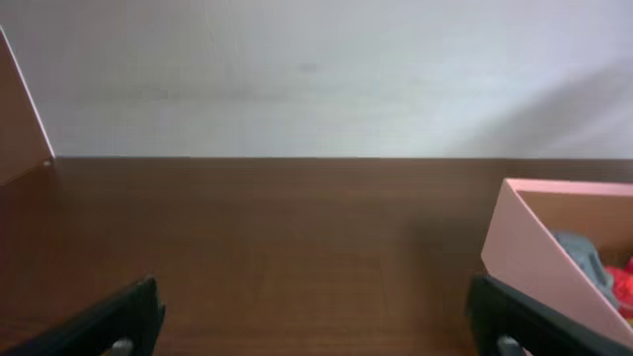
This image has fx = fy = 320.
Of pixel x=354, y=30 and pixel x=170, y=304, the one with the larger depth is pixel x=354, y=30.
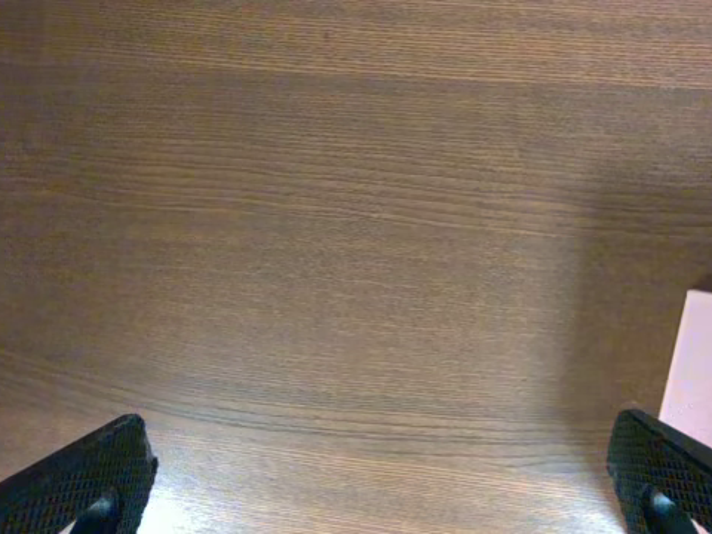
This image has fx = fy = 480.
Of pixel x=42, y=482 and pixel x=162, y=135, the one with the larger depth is pixel x=162, y=135.
